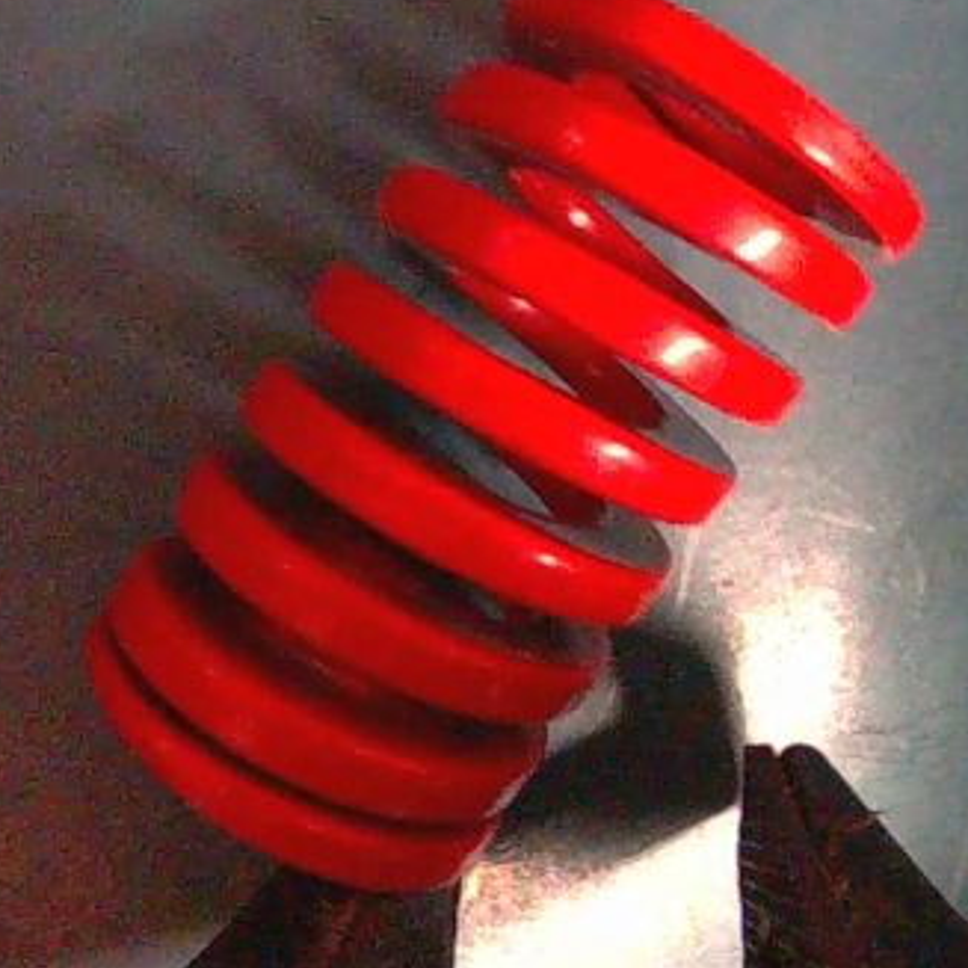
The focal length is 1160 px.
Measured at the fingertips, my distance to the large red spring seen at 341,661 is 39 mm.
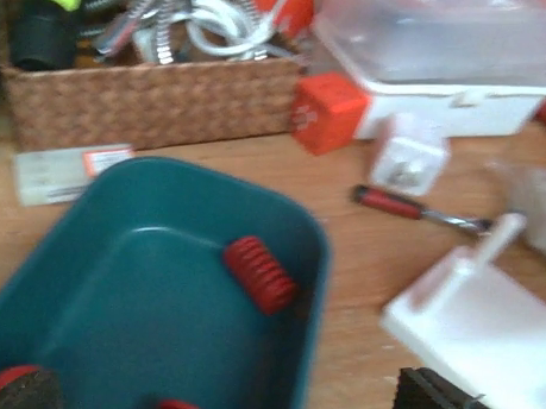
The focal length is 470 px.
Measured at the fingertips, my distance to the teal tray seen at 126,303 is 232 mm.
